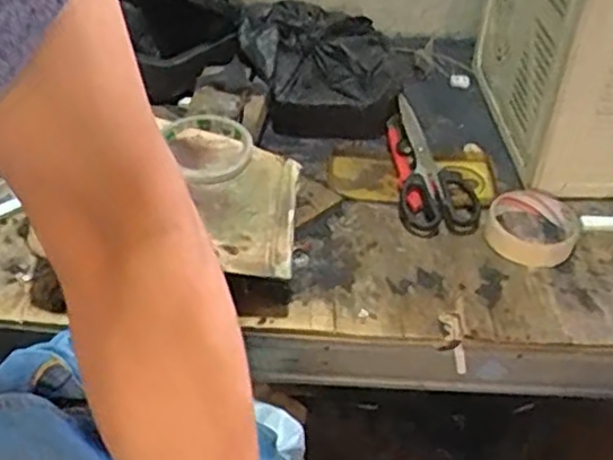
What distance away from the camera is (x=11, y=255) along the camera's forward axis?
0.640 meters

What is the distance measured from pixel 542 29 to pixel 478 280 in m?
0.222

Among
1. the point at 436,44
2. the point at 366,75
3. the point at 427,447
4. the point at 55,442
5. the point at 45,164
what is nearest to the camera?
the point at 45,164

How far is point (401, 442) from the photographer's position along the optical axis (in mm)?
1441

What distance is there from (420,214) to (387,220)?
0.031 m

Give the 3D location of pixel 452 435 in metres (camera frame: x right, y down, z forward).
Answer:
(0.289, 0.408, 1.433)

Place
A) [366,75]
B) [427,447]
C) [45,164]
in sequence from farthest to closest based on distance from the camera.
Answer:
[427,447], [366,75], [45,164]

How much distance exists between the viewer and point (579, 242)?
0.665 metres

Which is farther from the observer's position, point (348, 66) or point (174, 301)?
point (348, 66)

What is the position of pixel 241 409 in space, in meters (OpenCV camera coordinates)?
(-0.031, 0.085, 0.343)

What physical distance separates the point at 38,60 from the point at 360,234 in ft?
1.446

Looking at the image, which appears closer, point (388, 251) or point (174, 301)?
point (174, 301)

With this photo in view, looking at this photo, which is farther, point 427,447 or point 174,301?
point 427,447

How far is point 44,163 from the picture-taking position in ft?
0.930

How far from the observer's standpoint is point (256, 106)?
752 millimetres

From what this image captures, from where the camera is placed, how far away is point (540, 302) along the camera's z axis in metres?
0.613

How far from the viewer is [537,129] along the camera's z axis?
2.296ft

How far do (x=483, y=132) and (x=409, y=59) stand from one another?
0.141m

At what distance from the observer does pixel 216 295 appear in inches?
13.29

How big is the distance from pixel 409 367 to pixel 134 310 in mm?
353

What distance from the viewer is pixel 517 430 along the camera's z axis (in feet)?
4.542

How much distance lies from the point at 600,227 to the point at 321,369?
0.969ft

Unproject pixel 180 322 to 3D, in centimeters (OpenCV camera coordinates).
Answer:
(-5.7, 4.2, 32.6)
